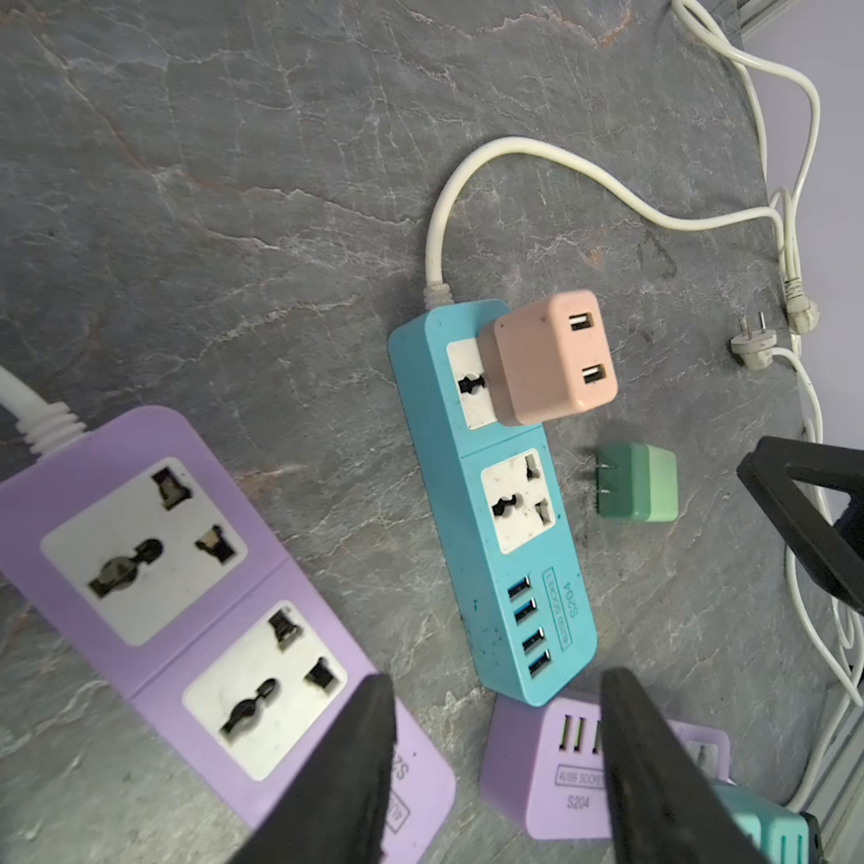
Operator: What's the depth to the green plug @ [636, 469]?
Robot: 27 centimetres.
Operator: Do we move right or left to line up with the green plug @ [636, 469]?
Robot: Right.
